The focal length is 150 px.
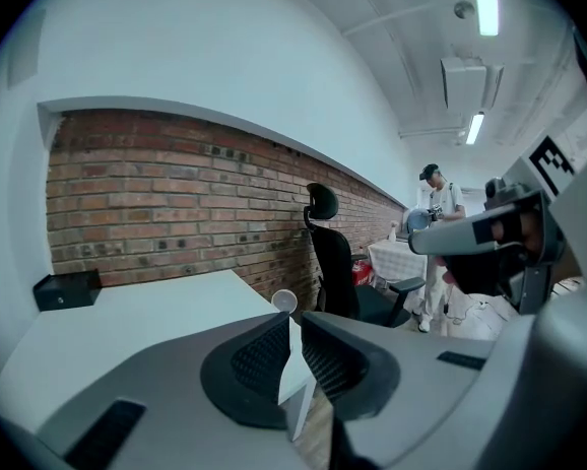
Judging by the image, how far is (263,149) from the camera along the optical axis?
2.489 feet

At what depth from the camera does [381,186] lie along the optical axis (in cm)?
168.8

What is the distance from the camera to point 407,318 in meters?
0.779

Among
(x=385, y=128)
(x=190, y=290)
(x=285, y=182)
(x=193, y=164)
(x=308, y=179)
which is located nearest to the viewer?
(x=190, y=290)

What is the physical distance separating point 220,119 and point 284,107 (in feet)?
1.083

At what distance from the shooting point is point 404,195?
2870 mm

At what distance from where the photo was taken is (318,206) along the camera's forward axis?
752 millimetres

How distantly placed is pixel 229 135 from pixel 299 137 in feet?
1.156

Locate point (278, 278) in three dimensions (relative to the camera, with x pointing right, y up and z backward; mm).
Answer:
(-94, -278, -951)

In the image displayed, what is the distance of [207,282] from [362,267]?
4.525ft

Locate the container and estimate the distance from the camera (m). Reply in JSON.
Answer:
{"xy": [284, 301], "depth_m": 0.329}

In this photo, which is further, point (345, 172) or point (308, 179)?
point (345, 172)

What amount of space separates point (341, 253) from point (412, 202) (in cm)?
460.0

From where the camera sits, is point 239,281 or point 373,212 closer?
point 239,281

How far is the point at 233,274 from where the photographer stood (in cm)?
66.1

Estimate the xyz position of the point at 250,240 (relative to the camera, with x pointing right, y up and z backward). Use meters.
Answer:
(-0.225, -0.026, -0.784)

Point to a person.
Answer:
[437,222]

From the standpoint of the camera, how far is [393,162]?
80.66 inches

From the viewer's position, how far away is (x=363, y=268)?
56.72 inches
